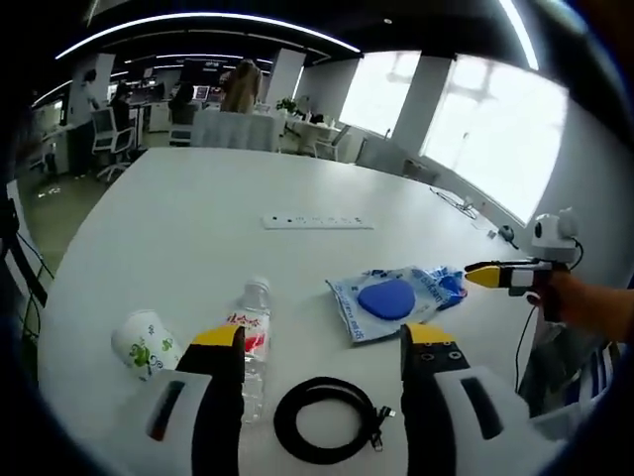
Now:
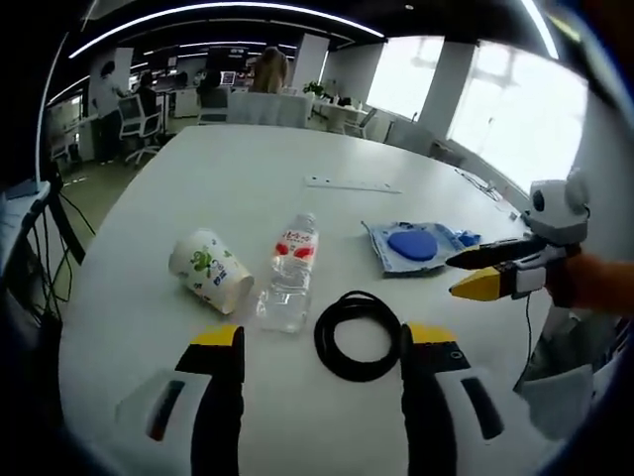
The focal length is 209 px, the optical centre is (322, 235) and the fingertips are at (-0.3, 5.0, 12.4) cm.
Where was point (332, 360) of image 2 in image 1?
[296, 449]
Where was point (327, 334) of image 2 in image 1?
[287, 425]
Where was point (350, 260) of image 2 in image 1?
[312, 327]
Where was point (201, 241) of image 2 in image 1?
[138, 330]
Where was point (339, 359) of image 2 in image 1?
[304, 447]
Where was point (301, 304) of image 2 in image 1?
[257, 391]
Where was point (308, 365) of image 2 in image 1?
[270, 455]
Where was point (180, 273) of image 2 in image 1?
[123, 361]
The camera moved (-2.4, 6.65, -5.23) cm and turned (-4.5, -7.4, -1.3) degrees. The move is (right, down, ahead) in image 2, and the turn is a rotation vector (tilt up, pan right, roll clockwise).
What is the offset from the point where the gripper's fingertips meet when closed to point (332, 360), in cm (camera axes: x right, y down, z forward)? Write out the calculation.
Same point in image 1: (296, 449)
Lens distortion: too large to triangulate
Depth by eye ≈ 19.0 cm
Right of the camera ≈ 1.0 cm
Down from the camera ≈ 13.0 cm
From the fingertips = (right, down, depth) - fingertips = (1.0, 13.0, 19.0) - (-0.3, 5.0, 12.4) = (1.3, 8.0, 6.6) cm
Is that point where the fingertips would close? no
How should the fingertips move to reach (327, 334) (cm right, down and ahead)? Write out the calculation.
Same point in image 1: (287, 425)
Lens distortion: too large to triangulate
Depth by eye ≈ 21.0 cm
Right of the camera ≈ 0.5 cm
Down from the camera ≈ 10.8 cm
From the fingertips = (right, down, depth) - fingertips = (0.5, 10.8, 21.0) - (-0.3, 5.0, 12.4) = (0.8, 5.8, 8.6) cm
Is that point where the fingertips would close? no
